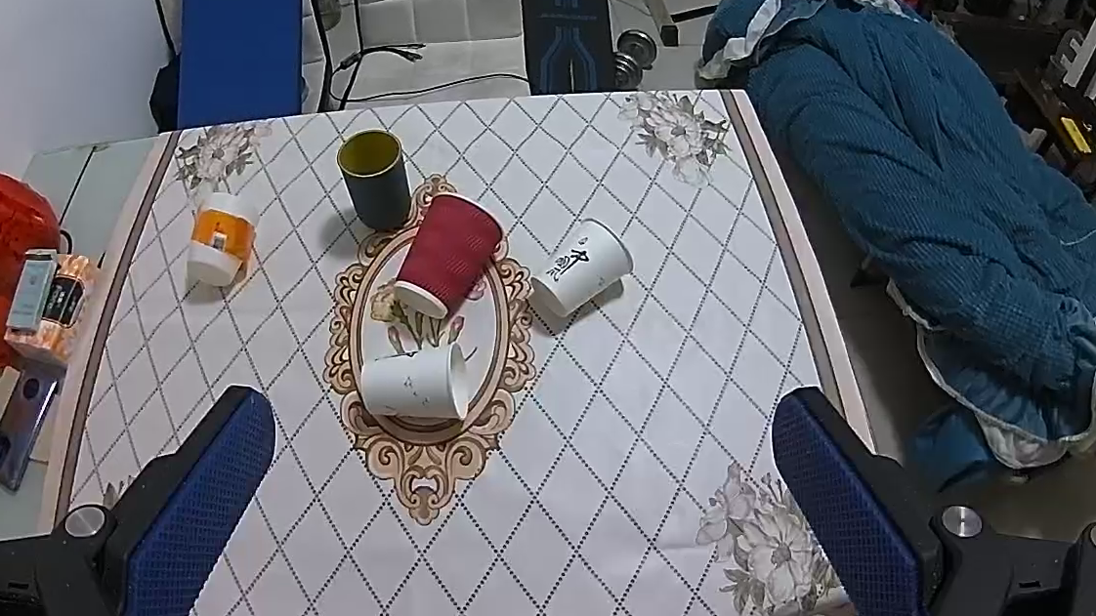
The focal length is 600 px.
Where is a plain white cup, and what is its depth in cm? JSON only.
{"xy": [417, 383], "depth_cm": 51.5}
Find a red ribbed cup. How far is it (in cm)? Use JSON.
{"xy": [449, 255], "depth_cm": 60.2}
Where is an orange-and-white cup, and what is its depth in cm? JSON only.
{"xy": [220, 236], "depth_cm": 61.8}
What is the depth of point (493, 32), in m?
1.433
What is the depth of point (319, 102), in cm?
132.7
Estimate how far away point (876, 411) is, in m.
1.255
